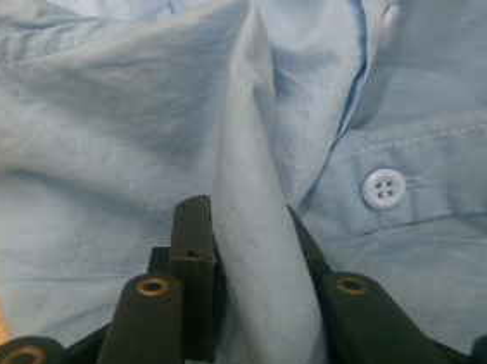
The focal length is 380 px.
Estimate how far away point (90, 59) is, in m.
0.11
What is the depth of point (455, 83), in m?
0.11
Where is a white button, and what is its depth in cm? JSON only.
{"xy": [384, 187], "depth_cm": 10.5}
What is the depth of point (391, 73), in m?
0.12
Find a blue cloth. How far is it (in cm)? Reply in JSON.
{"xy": [99, 107], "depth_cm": 11.6}
